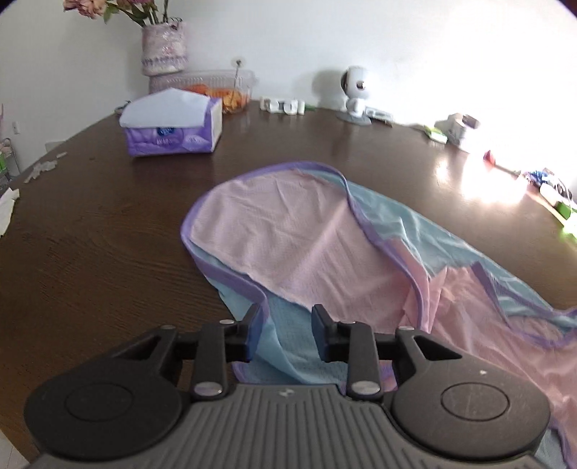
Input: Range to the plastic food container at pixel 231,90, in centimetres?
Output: 54.4 centimeters
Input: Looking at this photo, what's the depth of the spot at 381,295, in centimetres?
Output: 19.4 centimeters
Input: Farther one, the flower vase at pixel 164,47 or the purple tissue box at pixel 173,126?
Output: The flower vase
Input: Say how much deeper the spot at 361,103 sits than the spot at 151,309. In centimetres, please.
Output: 35.6 centimeters
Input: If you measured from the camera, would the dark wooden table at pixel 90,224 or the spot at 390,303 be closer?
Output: The spot at 390,303
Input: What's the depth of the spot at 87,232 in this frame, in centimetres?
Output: 22.7 centimeters
